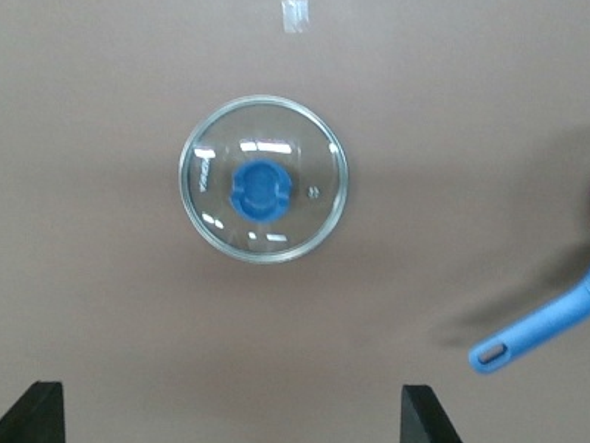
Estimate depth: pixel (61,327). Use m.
roughly 0.632 m
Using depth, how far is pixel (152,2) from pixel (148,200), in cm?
roughly 19.9 cm
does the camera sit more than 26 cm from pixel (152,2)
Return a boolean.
true
